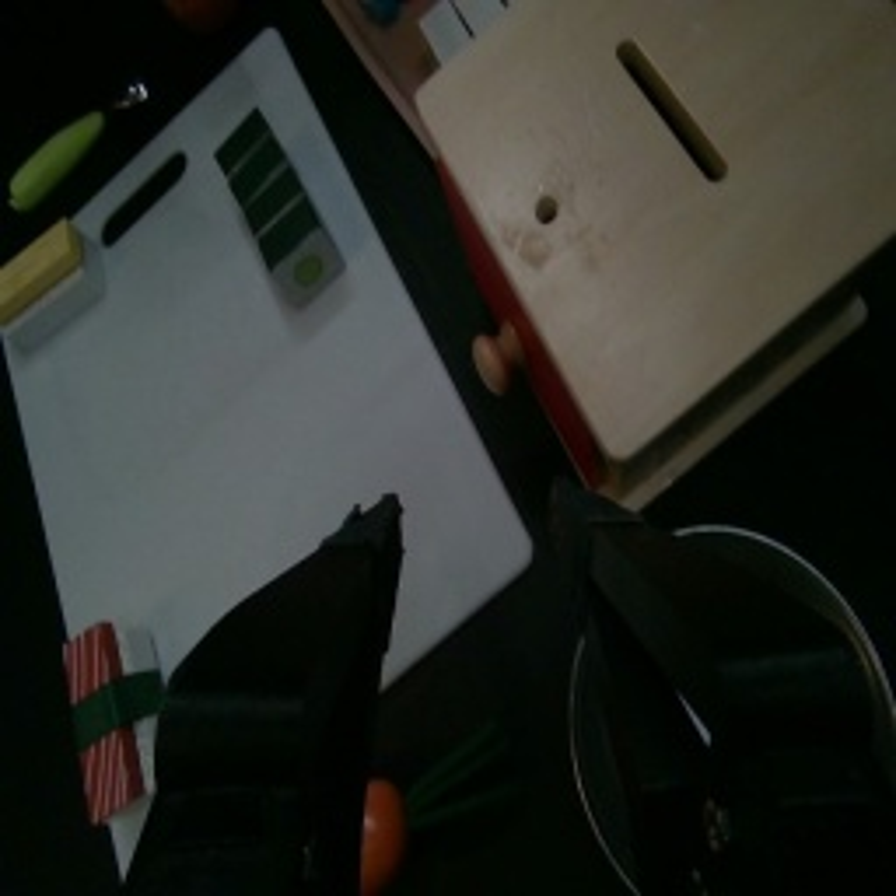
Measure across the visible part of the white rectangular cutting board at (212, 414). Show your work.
Real size ≈ 26.0 cm
Edge pixels: (40, 501), (415, 313)
Size in the image = √((415 − 40)² + (501 − 313)²) = 419 px
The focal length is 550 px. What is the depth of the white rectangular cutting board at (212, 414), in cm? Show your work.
Depth = focal length × real size / size in the image = 550 × 26.0 / 419 = 34.1 cm
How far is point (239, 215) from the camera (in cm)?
36.0
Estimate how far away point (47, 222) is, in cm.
40.6
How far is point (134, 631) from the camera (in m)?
0.30
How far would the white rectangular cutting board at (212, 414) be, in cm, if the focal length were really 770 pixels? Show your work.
Depth = focal length × real size / size in the image = 770 × 26.0 / 419 = 47.8 cm
